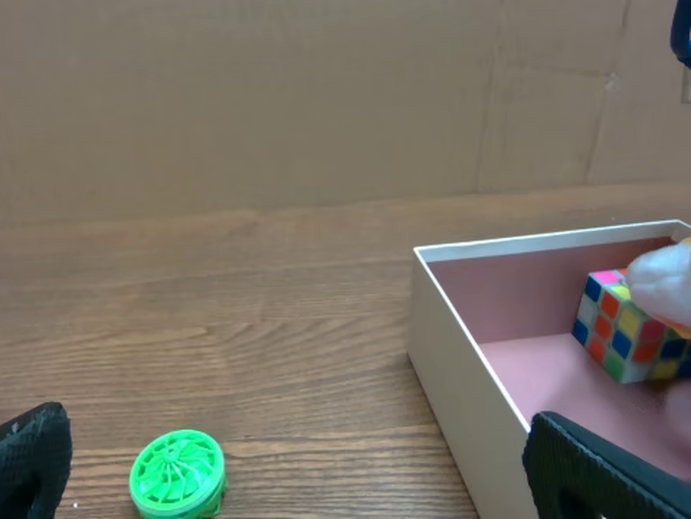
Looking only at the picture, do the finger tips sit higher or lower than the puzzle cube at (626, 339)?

lower

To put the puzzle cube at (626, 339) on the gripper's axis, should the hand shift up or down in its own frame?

down

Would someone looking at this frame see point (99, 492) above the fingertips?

no

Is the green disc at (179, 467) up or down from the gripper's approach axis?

down

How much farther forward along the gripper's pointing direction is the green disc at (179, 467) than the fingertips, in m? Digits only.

0.105

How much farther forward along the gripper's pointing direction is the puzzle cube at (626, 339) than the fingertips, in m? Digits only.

0.176

